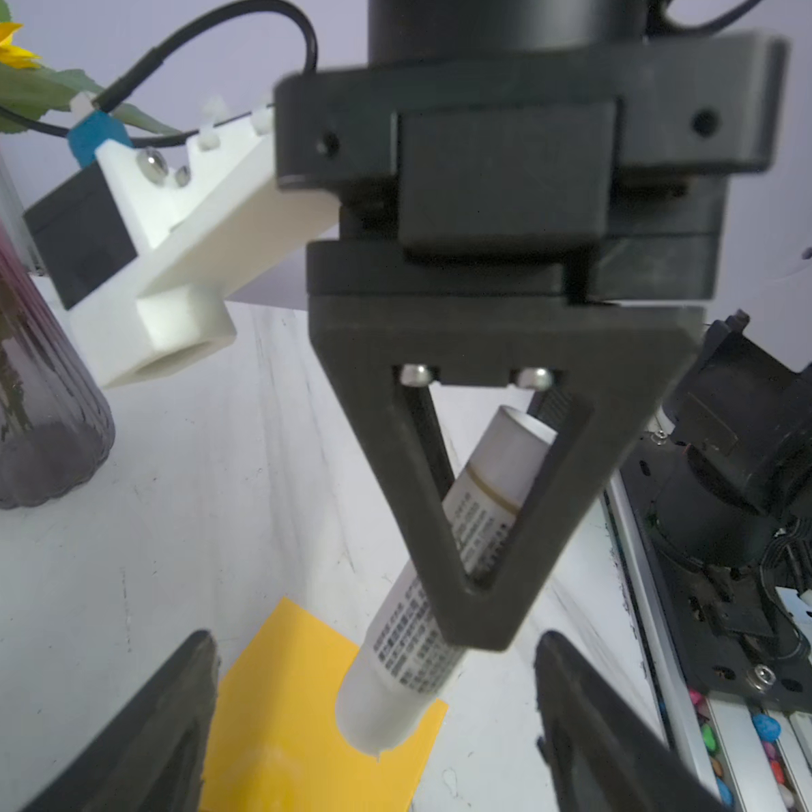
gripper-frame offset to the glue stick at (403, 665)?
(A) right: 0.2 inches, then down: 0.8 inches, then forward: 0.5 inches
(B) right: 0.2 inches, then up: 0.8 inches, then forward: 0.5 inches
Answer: A
